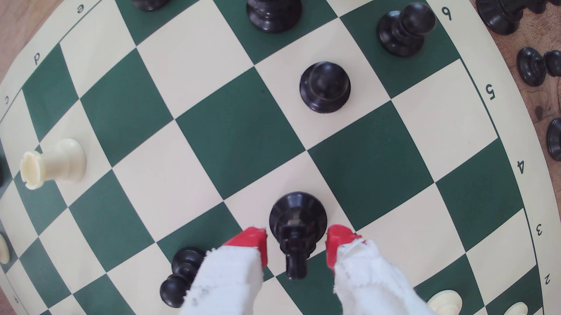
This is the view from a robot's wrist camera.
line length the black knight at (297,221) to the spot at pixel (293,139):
34 mm
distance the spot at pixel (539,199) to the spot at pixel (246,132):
140 mm
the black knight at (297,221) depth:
115 mm
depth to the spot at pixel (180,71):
132 mm
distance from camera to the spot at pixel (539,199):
134 mm
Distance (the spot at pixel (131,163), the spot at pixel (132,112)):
21 mm
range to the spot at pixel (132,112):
134 mm
